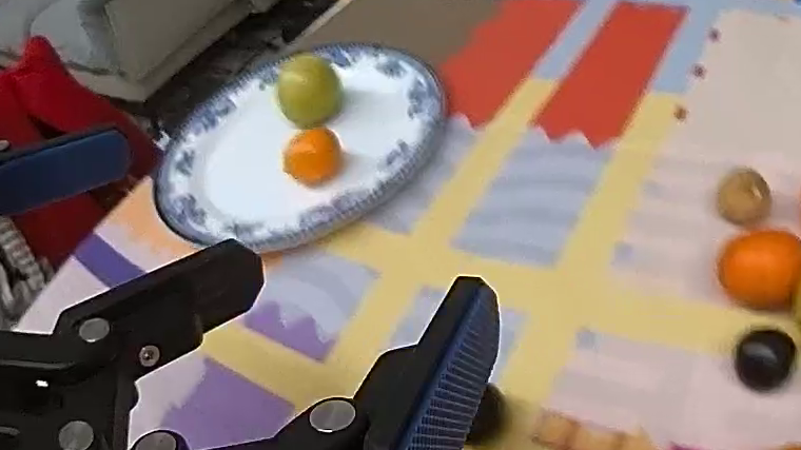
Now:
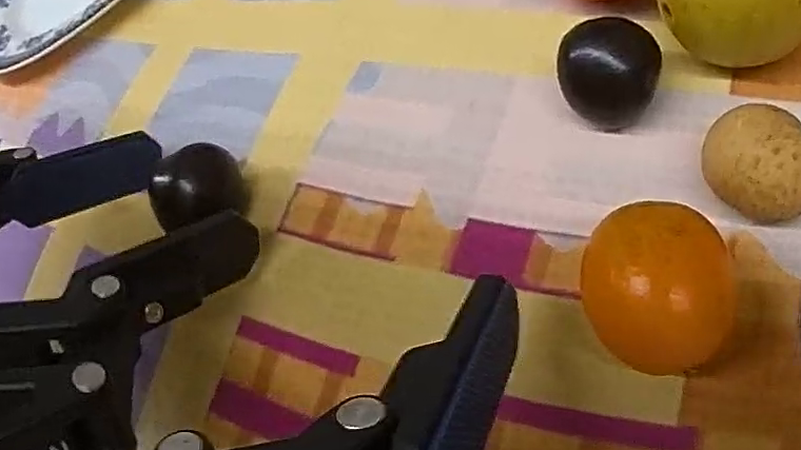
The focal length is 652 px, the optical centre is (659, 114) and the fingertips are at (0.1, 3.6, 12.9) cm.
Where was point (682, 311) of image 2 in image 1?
out of view
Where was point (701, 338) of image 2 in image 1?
out of view
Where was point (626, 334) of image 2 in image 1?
out of view
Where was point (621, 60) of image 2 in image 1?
[774, 356]
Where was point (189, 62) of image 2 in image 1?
[421, 295]
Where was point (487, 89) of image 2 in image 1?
[677, 358]
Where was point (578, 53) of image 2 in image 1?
[747, 350]
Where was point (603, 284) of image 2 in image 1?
out of view
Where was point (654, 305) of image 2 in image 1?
out of view
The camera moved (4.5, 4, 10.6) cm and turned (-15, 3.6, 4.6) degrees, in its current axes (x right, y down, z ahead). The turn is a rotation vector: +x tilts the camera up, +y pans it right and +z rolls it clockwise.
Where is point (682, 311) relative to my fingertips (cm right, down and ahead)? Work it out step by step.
In image 1: out of view, so can't triangulate
Estimated depth ≈ 11.5 cm
Right of the camera = (x − centre x) × depth ÷ focal length = (682 − 659) × 11.5 ÷ 652 = 0.4 cm
Down from the camera = (y − centre y) × depth ÷ focal length = (311 − 114) × 11.5 ÷ 652 = 3.5 cm
From the fingertips = (right, down, depth) − fingertips = (0.4, 3.5, 11.5) − (0.1, 3.6, 12.9) = (0.3, -0.1, -1.4) cm
Is that point where the fingertips would close? yes
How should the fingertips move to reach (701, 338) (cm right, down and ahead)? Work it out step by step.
In image 1: out of view, so can't triangulate
Estimated depth ≈ 11.5 cm
Right of the camera ≈ 0.8 cm
Down from the camera ≈ 4.1 cm
From the fingertips = (right, down, depth) − fingertips = (0.8, 4.1, 11.5) − (0.1, 3.6, 12.9) = (0.7, 0.5, -1.4) cm
Is that point where the fingertips would close? yes
